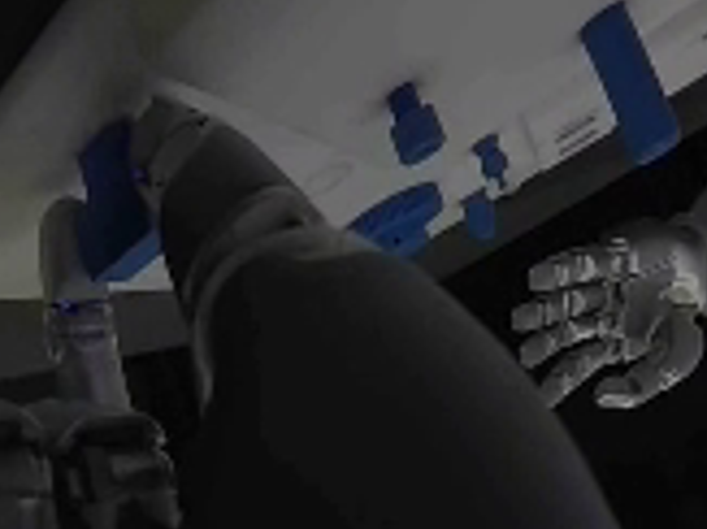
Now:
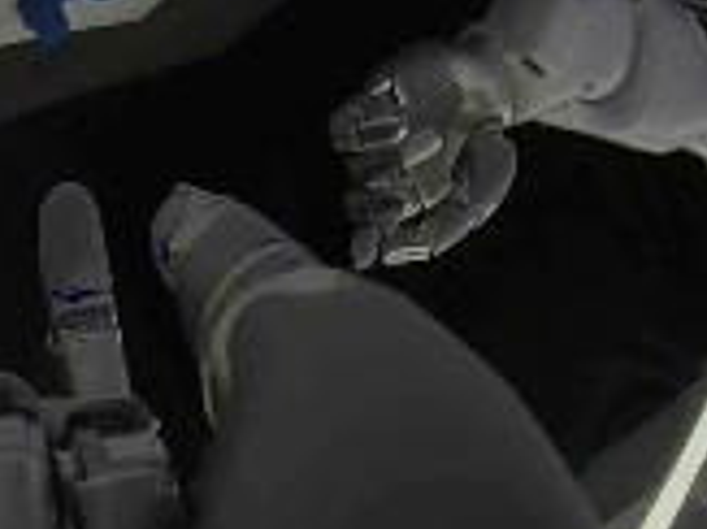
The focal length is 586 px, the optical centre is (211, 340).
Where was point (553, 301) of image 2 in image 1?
out of view
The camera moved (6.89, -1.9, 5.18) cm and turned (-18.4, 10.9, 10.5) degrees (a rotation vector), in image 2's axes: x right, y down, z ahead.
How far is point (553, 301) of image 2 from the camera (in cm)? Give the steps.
Same point in image 1: out of view, so can't triangulate
Depth ≈ 103.9 cm
